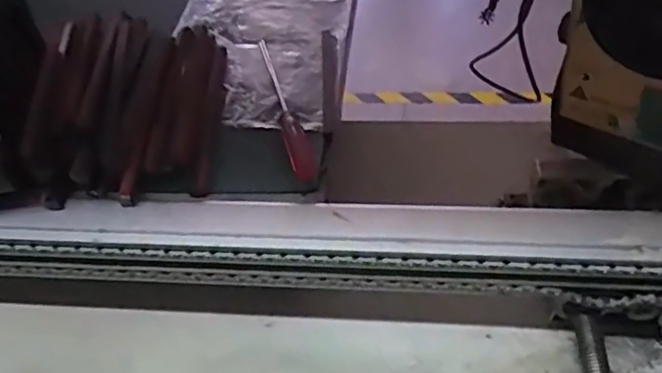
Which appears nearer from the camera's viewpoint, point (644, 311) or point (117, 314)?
point (644, 311)

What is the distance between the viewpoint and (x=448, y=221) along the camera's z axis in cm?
49.0

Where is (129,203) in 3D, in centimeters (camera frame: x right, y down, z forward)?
(-17.1, 1.5, 52.1)

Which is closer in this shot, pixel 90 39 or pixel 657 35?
pixel 657 35

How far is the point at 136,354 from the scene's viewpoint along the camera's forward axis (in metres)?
0.559

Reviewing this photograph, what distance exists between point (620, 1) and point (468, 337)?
0.303 meters

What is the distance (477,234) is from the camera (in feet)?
1.575

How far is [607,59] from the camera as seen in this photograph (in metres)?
0.531

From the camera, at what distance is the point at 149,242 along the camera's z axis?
499 millimetres

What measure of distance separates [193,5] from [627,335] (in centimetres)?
62.4

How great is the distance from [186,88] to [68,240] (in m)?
0.181

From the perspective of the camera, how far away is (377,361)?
1.764 ft

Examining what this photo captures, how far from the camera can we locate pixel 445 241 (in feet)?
1.573

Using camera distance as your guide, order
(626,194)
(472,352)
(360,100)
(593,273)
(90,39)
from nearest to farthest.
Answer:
(593,273), (472,352), (626,194), (90,39), (360,100)

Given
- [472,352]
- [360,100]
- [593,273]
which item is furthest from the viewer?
[360,100]

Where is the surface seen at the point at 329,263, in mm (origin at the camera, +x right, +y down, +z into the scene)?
(-1, 62, 493)

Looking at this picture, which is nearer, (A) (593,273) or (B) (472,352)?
(A) (593,273)

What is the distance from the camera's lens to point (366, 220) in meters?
0.498

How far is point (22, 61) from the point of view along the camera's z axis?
0.602 metres

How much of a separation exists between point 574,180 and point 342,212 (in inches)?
9.45

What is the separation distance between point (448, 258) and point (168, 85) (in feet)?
1.034

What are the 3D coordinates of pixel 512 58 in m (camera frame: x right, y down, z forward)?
(0.260, -0.183, 0.880)

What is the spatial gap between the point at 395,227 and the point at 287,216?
0.294 ft
